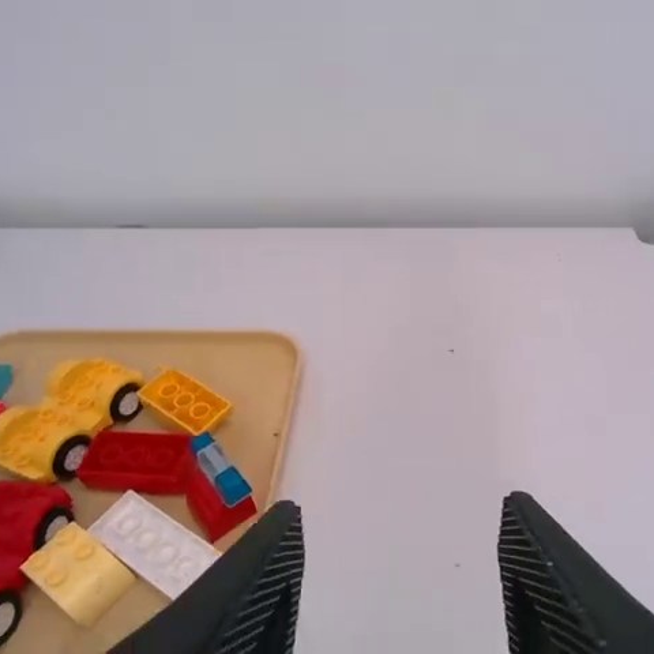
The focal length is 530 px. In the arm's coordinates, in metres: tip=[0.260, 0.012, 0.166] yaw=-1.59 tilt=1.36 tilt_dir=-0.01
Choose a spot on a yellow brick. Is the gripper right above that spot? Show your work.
Yellow brick: at (71, 568)
Going straight down, the gripper lands: below the image
Offset right in the image ≈ -0.179 m
Offset up in the image ≈ 0.088 m
Image right, in the arm's axes = (cos(yaw), sin(yaw)) = (cos(-1.59), sin(-1.59)) = (-0.019, -1.000)
Image up, in the arm's axes = (-sin(yaw), cos(yaw)) = (1.000, -0.019)
Move = offset right · image right + offset up · image up = -0.179 · (-0.019, -1.000) + 0.088 · (1.000, -0.019) = (0.091, 0.177) m
Goal = tip + move = (0.260, 0.012) + (0.091, 0.177) = (0.351, 0.189) m
Length of the move = √(0.091² + 0.177²) = 0.199 m
Lined up (within 0.02 m)? 0.199 ≥ 0.02, so no
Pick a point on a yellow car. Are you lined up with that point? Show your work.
Yellow car: at (41, 442)
Going straight down, the gripper lands: below the image
Offset right in the image ≈ -0.230 m
Offset up in the image ≈ 0.165 m
Image right, in the arm's axes = (cos(yaw), sin(yaw)) = (cos(-1.59), sin(-1.59)) = (-0.019, -1.000)
Image up, in the arm's axes = (-sin(yaw), cos(yaw)) = (1.000, -0.019)
Move = offset right · image right + offset up · image up = -0.230 · (-0.019, -1.000) + 0.165 · (1.000, -0.019) = (0.169, 0.227) m
Goal = tip + move = (0.260, 0.012) + (0.169, 0.227) = (0.429, 0.239) m
Length of the move = √(0.169² + 0.227²) = 0.283 m
Lined up (within 0.02 m)? 0.283 ≥ 0.02, so no
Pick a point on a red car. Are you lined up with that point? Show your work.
Red car: at (4, 521)
Going straight down, the gripper lands: below the image
Offset right in the image ≈ -0.226 m
Offset up in the image ≈ 0.113 m
Image right, in the arm's axes = (cos(yaw), sin(yaw)) = (cos(-1.59), sin(-1.59)) = (-0.019, -1.000)
Image up, in the arm's axes = (-sin(yaw), cos(yaw)) = (1.000, -0.019)
Move = offset right · image right + offset up · image up = -0.226 · (-0.019, -1.000) + 0.113 · (1.000, -0.019) = (0.117, 0.224) m
Goal = tip + move = (0.260, 0.012) + (0.117, 0.224) = (0.377, 0.236) m
Length of the move = √(0.117² + 0.224²) = 0.253 m
Lined up (within 0.02 m)? 0.253 ≥ 0.02, so no
